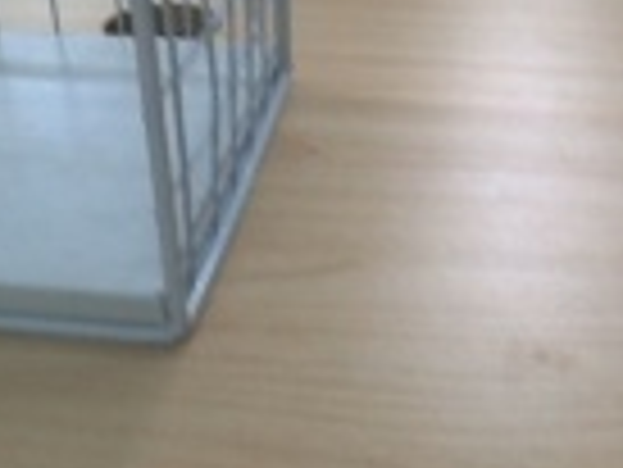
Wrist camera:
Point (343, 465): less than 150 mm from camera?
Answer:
no
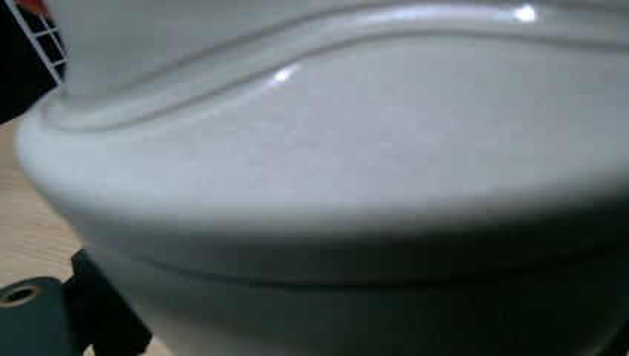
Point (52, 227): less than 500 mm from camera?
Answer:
yes
